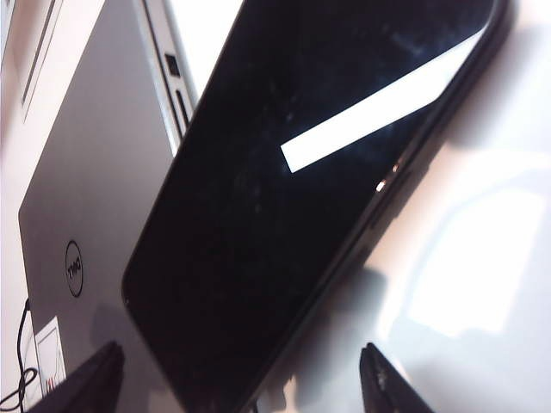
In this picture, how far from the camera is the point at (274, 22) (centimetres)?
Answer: Roughly 12.6 centimeters
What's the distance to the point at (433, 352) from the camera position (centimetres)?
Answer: Roughly 10.9 centimeters
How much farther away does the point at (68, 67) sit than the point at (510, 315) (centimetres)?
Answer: Roughly 25.1 centimeters
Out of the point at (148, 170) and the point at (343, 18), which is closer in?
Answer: The point at (343, 18)
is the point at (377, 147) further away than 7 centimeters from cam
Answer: Yes
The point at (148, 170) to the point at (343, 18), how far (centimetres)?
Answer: Roughly 12.1 centimeters
